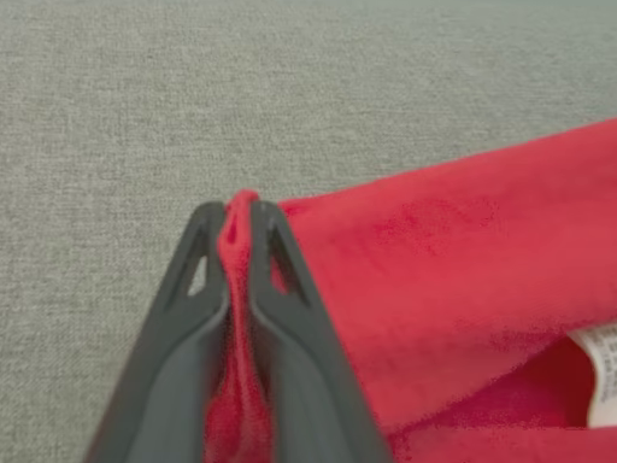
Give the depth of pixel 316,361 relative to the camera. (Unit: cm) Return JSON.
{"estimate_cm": 7.5}
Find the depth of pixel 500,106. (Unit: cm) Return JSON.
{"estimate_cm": 23.9}
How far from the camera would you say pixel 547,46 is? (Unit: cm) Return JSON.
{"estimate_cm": 29.3}
